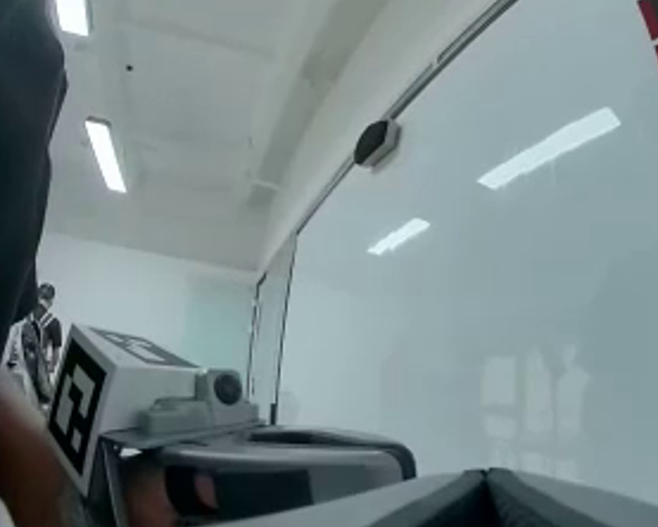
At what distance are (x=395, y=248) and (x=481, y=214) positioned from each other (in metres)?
0.198

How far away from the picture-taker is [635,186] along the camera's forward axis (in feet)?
0.603

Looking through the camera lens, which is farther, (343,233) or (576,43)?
(343,233)

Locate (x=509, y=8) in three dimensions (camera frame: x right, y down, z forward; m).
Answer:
(0.207, -0.354, 0.389)

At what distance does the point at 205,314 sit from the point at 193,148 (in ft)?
6.295

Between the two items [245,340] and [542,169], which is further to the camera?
[245,340]

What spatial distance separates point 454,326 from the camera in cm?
36.0

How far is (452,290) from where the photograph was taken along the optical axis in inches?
14.82

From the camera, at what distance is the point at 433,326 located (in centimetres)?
40.0

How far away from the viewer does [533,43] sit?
0.328 m

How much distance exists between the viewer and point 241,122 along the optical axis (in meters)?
3.721

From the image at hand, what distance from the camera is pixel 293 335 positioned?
109.2 cm

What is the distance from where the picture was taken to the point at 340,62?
2.818m

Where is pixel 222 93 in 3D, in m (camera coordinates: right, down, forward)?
(-1.049, -1.530, 3.389)

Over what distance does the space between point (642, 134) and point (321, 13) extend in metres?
2.782

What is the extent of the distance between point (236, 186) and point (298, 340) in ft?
13.480
